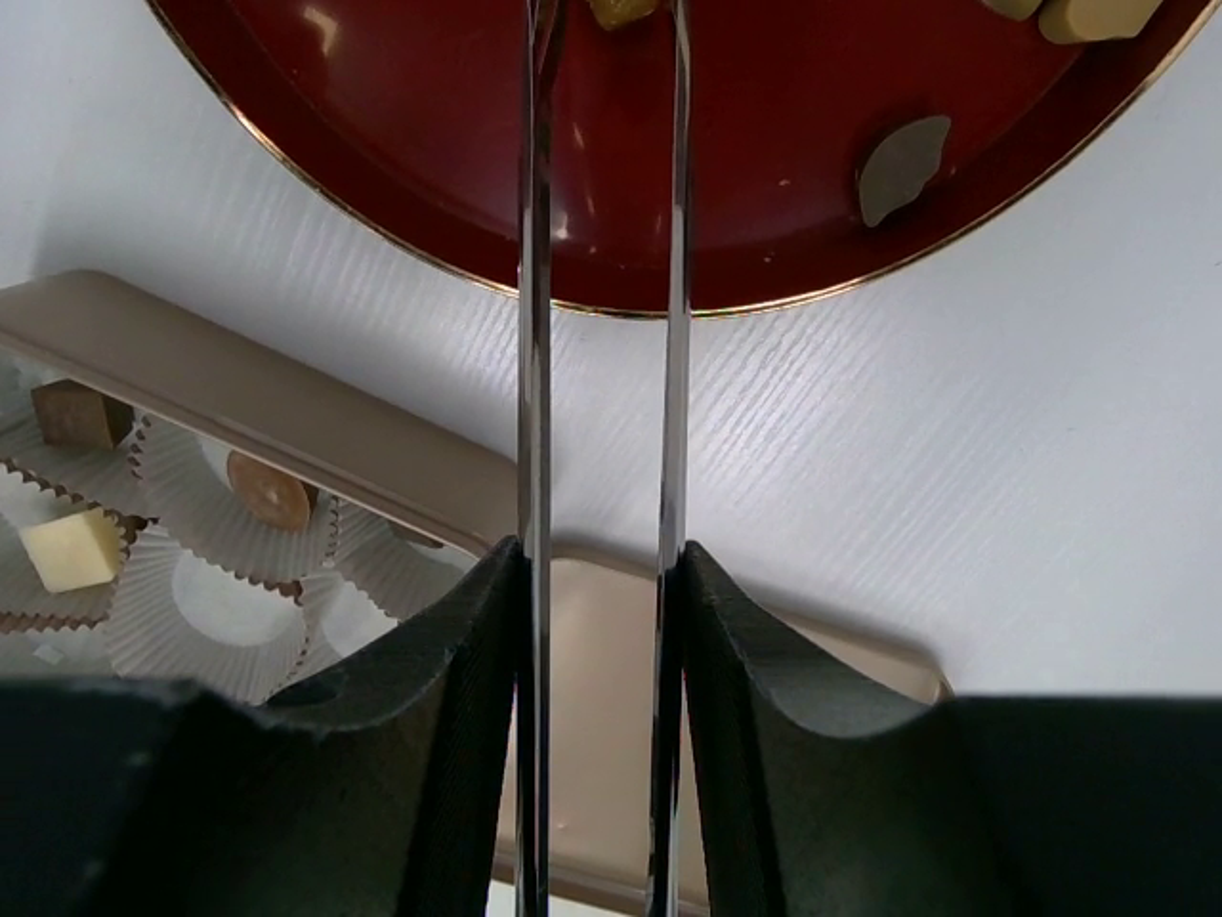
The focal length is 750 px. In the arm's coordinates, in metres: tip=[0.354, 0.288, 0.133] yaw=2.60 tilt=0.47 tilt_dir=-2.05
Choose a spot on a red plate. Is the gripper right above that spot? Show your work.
Red plate: at (388, 100)
Spot straight below the gripper: (617, 379)
Gap right in the image: about -0.068 m
Gap up in the image: about 0.085 m
Image right, in the arm's axes = (cos(yaw), sin(yaw)) = (cos(2.60), sin(2.60)) = (-0.857, 0.516)
Image up, in the arm's axes = (-sin(yaw), cos(yaw)) = (-0.516, -0.857)
Move = gap right * image right + gap up * image up = -0.068 * (-0.857, 0.516) + 0.085 * (-0.516, -0.857) = (0.014, -0.108) m
New position = tip + move = (0.354, 0.288) + (0.014, -0.108) = (0.368, 0.180) m
Length of the move = sqrt(0.014^2 + (-0.108)^2) = 0.109 m
Lined up (within 0.02 m)? 0.109 >= 0.02, so no
